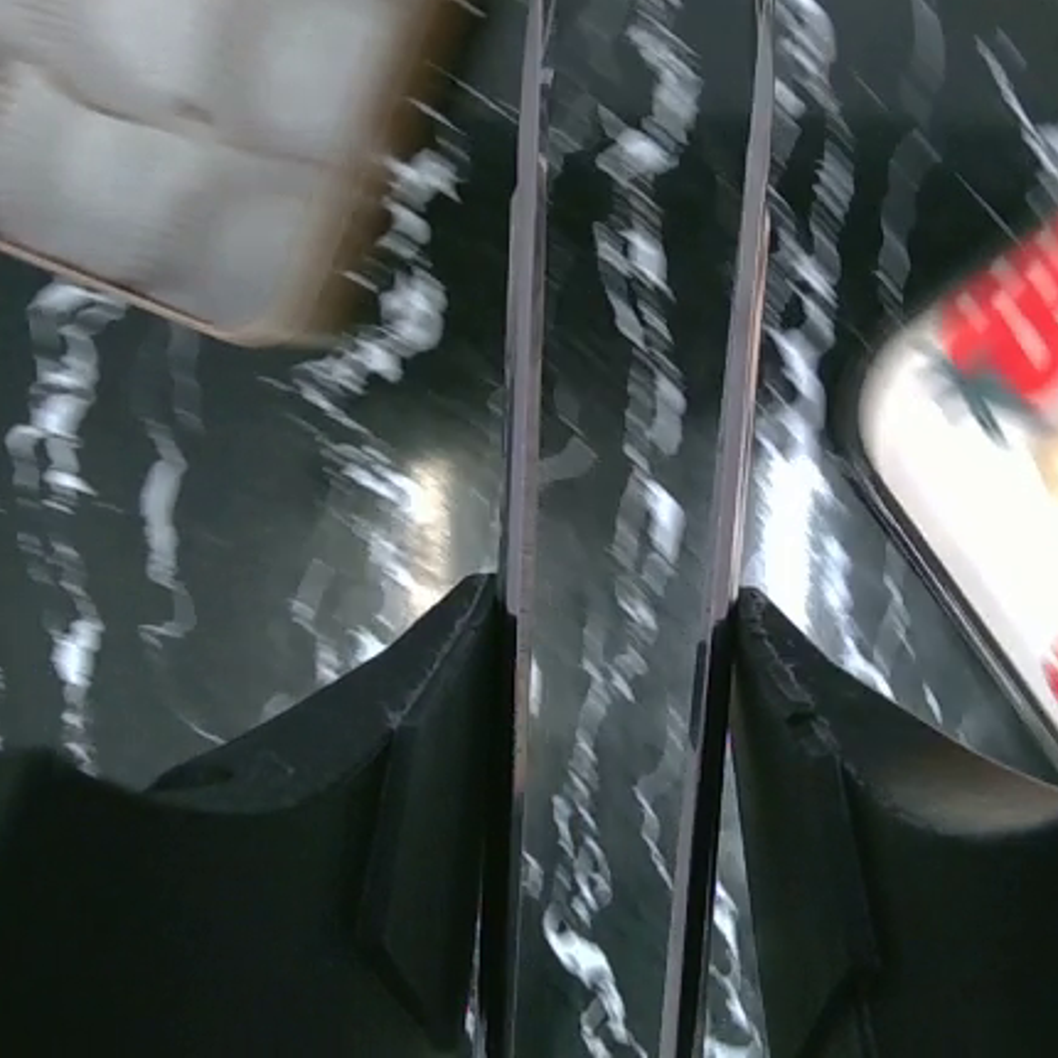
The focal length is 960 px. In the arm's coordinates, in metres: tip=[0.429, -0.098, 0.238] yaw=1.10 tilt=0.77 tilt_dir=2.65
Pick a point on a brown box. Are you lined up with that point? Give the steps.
Brown box: at (308, 308)
Where the gripper would land if it went straight down: (610, 467)
Gap right in the image ≈ -0.106 m
Gap up in the image ≈ 0.057 m
Image right, in the arm's axes = (cos(yaw), sin(yaw)) = (cos(1.10), sin(1.10)) = (0.454, 0.891)
Image up, in the arm's axes = (-sin(yaw), cos(yaw)) = (-0.891, 0.454)
Move = gap right × image right + gap up × image up = -0.106 × (0.454, 0.891) + 0.057 × (-0.891, 0.454) = (-0.099, -0.069) m
Goal = tip + move = (0.429, -0.098) + (-0.099, -0.069) = (0.330, -0.167) m
Length of the move = √((-0.099)² + (-0.069)²) = 0.121 m
Lined up (within 0.02 m)? 0.121 ≥ 0.02, so no
